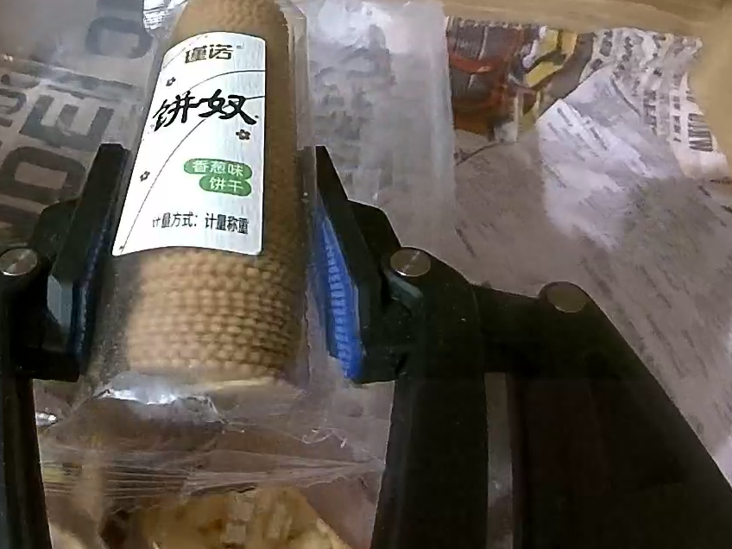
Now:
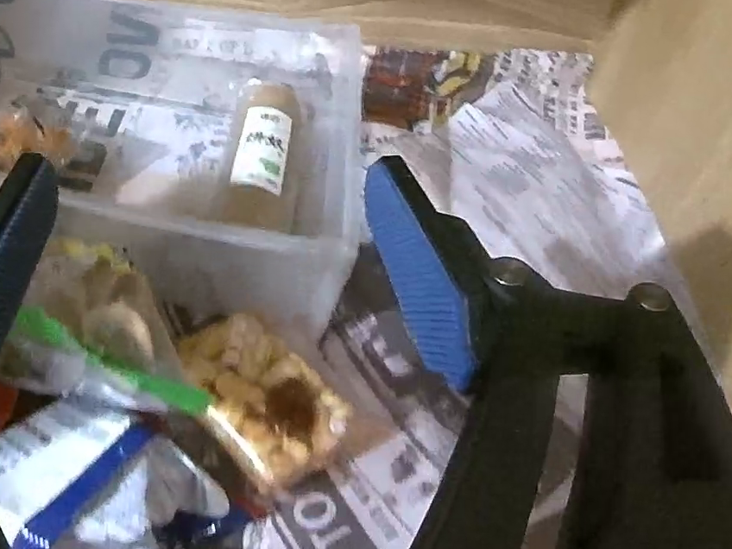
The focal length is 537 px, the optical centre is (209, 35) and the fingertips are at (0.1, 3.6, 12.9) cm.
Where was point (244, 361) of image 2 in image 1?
[252, 536]
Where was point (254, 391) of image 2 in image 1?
out of view
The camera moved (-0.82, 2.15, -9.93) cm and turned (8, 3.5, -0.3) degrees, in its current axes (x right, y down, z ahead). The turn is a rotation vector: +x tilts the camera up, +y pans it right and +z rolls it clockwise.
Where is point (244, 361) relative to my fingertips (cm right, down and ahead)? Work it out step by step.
In image 1: (252, 536)
Lens distortion: too large to triangulate
Depth ≈ 17.6 cm
Right of the camera ≈ 1.3 cm
Down from the camera ≈ 12.4 cm
Offset = (right, down, depth) - fingertips = (1.3, 12.4, 17.6) - (0.1, 3.6, 12.9) = (1.2, 8.8, 4.7) cm
If I closed now, would that point be between the fingertips? no
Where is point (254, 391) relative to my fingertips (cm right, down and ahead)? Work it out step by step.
In image 1: out of view, so can't triangulate
Depth ≈ 16.3 cm
Right of the camera ≈ 1.6 cm
Down from the camera ≈ 12.9 cm
Offset = (right, down, depth) - fingertips = (1.6, 12.9, 16.3) - (0.1, 3.6, 12.9) = (1.5, 9.3, 3.4) cm
If I closed now, would that point be between the fingertips? no
